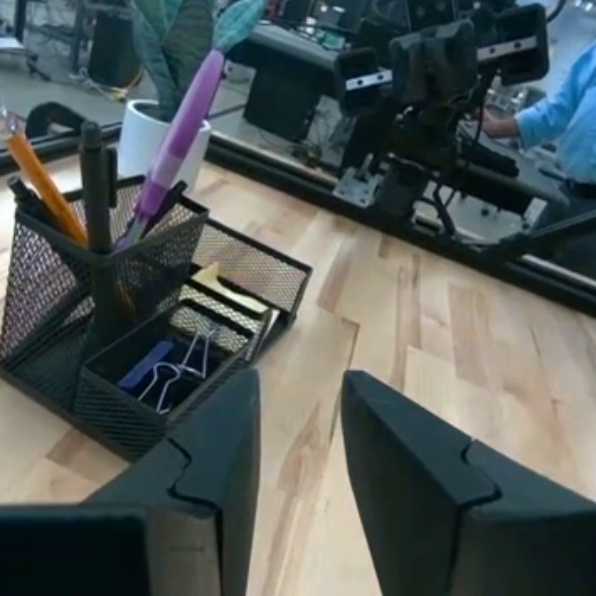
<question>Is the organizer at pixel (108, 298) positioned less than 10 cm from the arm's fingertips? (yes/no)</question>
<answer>no</answer>
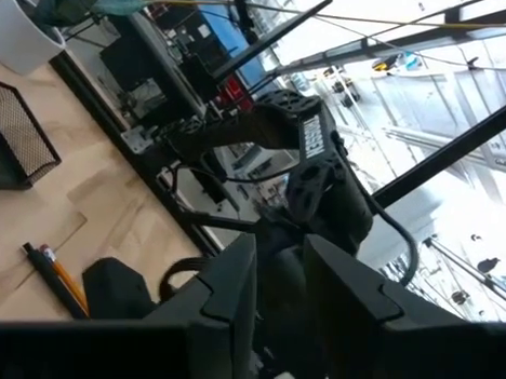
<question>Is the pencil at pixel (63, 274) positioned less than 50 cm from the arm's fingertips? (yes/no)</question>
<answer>yes</answer>
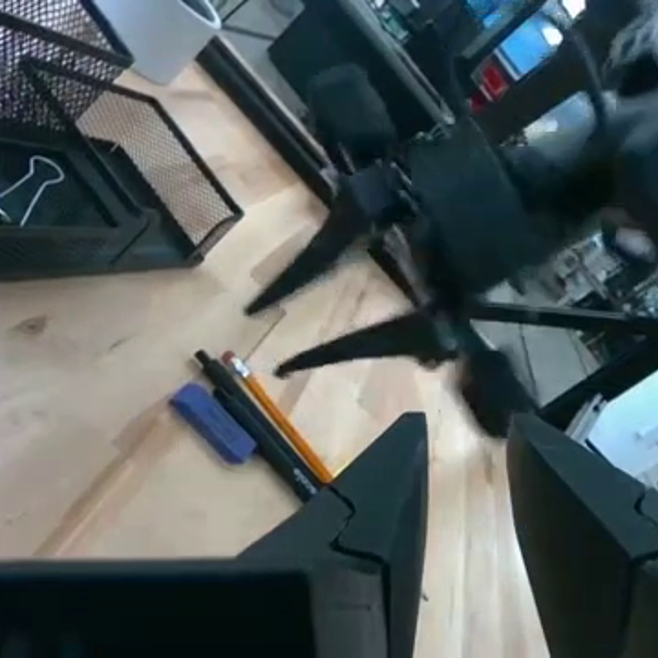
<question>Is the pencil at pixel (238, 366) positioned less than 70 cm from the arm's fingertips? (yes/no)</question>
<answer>yes</answer>
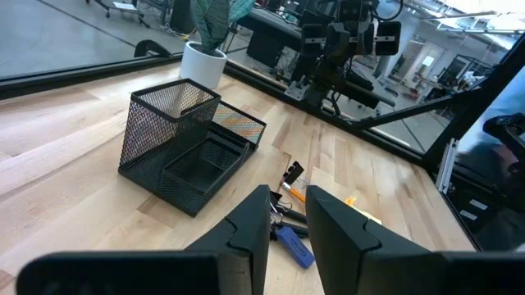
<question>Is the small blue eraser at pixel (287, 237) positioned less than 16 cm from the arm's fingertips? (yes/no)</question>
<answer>no</answer>
